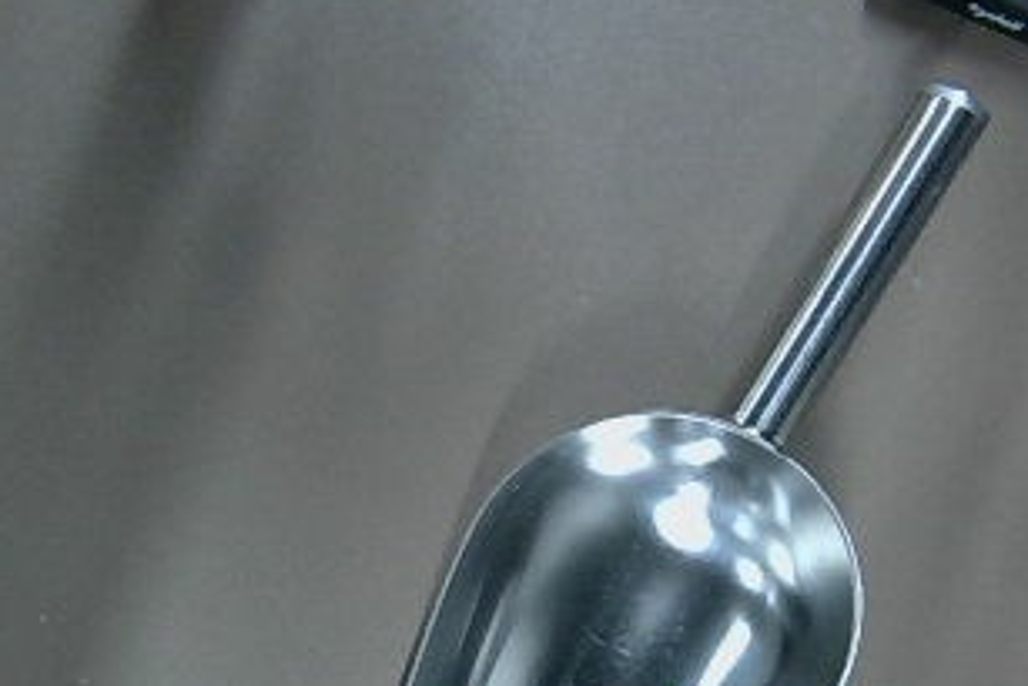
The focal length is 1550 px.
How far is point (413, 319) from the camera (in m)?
0.403
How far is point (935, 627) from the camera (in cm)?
41.5
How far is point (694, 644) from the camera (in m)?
0.382
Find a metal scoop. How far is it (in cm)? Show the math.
Location: (637, 637)
Edge pixels: (598, 422), (855, 652)
Apparent span = sqrt((855 - 598)^2 + (652 - 422)^2) = 345 px
Real span ≈ 8.3 cm
Distance from the camera = focal length * real span / apparent span = 1550 * 8.3 / 345 = 37.3 cm
